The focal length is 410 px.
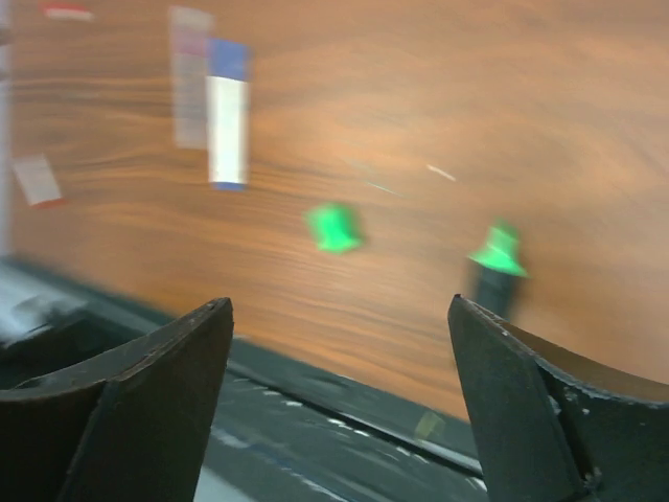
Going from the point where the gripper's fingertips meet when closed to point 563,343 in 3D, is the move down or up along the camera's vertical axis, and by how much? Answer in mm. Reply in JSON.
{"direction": "down", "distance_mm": 32}

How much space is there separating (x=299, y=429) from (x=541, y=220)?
24.8 cm

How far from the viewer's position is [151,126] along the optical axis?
1.297 ft

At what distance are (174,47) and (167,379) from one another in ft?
1.198

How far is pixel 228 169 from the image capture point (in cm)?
34.8

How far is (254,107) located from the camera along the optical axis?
1.083ft

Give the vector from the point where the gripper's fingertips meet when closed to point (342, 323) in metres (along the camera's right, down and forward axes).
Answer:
(0.001, 0.032, 0.163)

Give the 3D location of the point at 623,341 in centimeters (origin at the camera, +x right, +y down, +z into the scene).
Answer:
(15.4, 4.6, 22.3)

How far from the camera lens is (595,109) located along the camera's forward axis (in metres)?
0.217

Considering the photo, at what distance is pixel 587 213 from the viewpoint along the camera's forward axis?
225mm

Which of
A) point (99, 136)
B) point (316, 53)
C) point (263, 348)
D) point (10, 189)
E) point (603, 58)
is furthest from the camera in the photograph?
point (10, 189)

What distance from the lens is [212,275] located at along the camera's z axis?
37.6 centimetres

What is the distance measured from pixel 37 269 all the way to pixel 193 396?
564mm

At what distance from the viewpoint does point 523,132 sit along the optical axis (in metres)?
0.236

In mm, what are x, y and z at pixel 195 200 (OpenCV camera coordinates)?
(-134, -52, 375)

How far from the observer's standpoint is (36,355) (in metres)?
0.429

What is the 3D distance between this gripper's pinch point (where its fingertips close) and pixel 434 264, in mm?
137

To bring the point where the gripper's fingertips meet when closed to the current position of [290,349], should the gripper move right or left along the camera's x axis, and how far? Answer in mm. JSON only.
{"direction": "left", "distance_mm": 42}

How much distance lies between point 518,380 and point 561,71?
0.661 ft

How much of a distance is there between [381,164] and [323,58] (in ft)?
0.296

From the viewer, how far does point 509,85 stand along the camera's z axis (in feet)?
0.776

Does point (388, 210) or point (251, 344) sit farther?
point (251, 344)

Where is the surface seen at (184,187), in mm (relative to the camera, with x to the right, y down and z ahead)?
(-147, -65, 381)

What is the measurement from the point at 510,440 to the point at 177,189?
36.6cm

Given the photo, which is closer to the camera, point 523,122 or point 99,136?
point 523,122

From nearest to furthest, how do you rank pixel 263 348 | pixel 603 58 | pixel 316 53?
pixel 603 58 < pixel 316 53 < pixel 263 348
